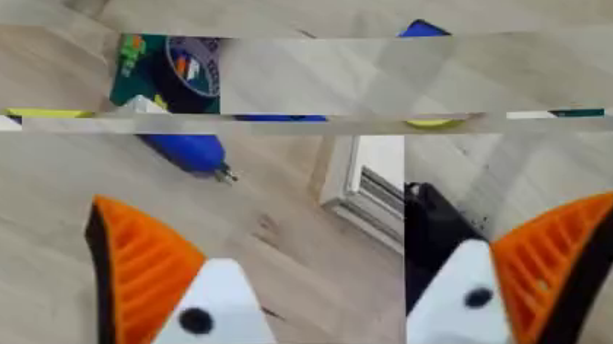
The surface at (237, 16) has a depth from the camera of 55.7cm.
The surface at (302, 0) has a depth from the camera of 55.7cm.
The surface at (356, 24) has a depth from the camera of 54.6cm.
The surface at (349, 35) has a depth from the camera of 54.3cm.
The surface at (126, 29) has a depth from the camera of 55.8cm.
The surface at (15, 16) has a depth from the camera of 57.2cm.
